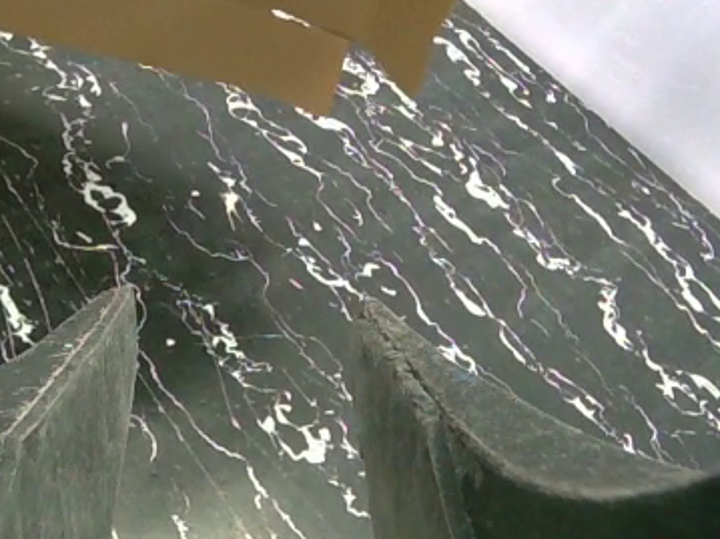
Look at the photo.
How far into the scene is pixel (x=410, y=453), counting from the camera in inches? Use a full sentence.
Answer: From the viewpoint of this photo, pixel (x=410, y=453) is 3.8 inches away.
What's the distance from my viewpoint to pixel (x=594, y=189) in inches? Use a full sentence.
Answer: Measured from the camera, pixel (x=594, y=189) is 29.4 inches away.
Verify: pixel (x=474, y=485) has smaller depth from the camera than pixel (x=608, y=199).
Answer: yes
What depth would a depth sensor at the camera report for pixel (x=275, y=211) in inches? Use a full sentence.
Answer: Pixel (x=275, y=211) sits 21.9 inches from the camera.
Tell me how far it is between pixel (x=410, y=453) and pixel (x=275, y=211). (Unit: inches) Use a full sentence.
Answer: Going straight from pixel (x=410, y=453) to pixel (x=275, y=211) covers 18.5 inches.
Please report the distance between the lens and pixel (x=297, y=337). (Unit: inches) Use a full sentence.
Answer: The image puts pixel (x=297, y=337) at a depth of 19.5 inches.
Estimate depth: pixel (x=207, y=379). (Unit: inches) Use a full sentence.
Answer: The camera's distance to pixel (x=207, y=379) comes out to 17.7 inches.
